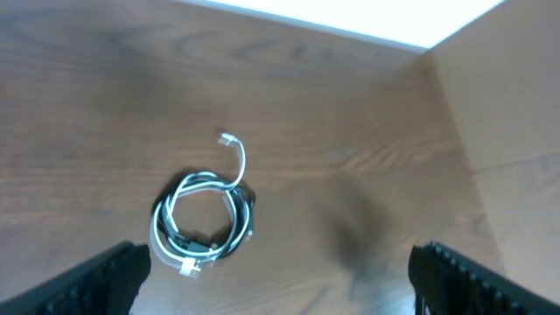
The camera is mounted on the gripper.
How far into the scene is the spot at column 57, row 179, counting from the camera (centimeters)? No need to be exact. Around 33 cm.
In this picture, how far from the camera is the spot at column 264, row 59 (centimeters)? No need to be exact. The camera is 54 cm from the spot at column 264, row 59.
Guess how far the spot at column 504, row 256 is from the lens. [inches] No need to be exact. It's about 31 in away.
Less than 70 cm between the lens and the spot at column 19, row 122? Yes.
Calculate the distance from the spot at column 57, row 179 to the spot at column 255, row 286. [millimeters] Best guess: 287 mm.
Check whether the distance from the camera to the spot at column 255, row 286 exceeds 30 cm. Yes.
